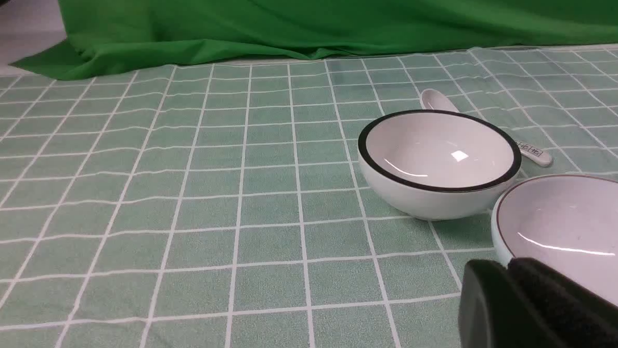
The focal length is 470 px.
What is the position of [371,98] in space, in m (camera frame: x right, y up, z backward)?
(0.071, 0.085, -0.528)

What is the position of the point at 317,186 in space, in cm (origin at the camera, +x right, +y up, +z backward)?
(0.7, -1.0, -39.5)

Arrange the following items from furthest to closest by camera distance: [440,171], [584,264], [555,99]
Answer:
[555,99], [440,171], [584,264]

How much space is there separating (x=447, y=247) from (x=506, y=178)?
6.3 centimetres

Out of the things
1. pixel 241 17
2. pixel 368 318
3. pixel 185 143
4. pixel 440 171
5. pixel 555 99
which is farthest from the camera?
pixel 241 17

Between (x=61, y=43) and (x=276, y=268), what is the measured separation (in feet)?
1.647

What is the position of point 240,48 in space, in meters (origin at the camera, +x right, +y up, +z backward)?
(-0.090, 0.164, -0.619)

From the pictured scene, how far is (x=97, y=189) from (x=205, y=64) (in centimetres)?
27.3

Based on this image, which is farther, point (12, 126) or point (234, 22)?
point (234, 22)

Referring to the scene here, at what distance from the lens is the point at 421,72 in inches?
22.86

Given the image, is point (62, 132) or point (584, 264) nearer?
point (584, 264)

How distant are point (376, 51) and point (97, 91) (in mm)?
353

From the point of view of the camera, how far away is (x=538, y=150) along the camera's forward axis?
418mm

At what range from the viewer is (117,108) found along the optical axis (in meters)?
0.522

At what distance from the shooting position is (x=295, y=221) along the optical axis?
1.178 ft

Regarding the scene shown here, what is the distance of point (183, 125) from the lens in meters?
0.486

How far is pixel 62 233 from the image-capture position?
0.354 meters

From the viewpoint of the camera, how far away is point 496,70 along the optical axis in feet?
1.906

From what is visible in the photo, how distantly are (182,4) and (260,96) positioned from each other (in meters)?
0.172

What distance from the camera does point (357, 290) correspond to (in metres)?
0.302

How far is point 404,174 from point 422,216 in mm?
50

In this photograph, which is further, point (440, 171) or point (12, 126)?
point (12, 126)

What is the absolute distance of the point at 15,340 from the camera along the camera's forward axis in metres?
0.277
